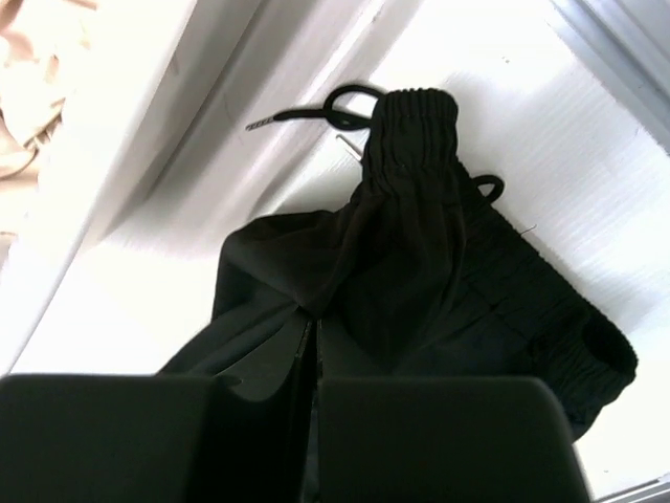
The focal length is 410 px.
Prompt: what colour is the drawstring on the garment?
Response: Black

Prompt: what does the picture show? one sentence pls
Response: A wrist camera view of a gripper at a bunched-up piece of dark fabric with a cord, on a light surface.

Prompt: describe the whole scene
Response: A crumpled black garment with a gathered elastic edge and a drawstring lies on a white surface, with dark gripper jaws at the bottom of the view. A pale raised edge runs along the left, with some beige material beyond it. A grey metallic-looking strip crosses the top right corner.

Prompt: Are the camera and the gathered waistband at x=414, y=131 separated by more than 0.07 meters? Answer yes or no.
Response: yes

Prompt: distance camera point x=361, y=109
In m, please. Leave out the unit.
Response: 0.23

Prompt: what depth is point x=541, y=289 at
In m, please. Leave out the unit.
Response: 0.24

